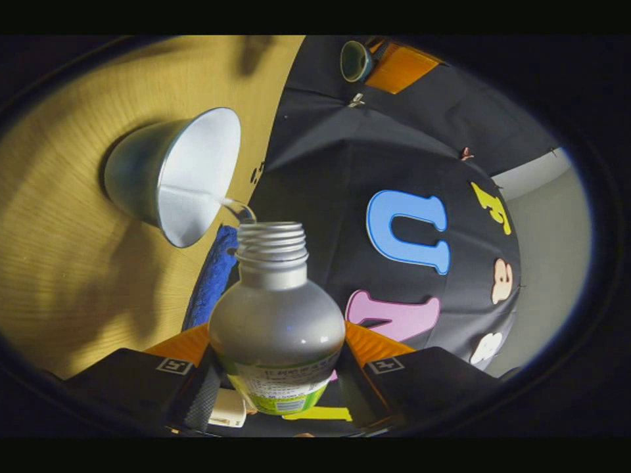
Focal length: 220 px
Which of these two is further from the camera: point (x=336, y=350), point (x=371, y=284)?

point (x=371, y=284)

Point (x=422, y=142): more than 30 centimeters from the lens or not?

yes

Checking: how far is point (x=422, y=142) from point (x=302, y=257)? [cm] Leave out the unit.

82.2

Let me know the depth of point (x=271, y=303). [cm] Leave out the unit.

8.6

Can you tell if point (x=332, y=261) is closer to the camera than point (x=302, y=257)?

no

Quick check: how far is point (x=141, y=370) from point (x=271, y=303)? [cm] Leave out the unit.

6.7

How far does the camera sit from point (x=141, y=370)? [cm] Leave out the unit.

4.6

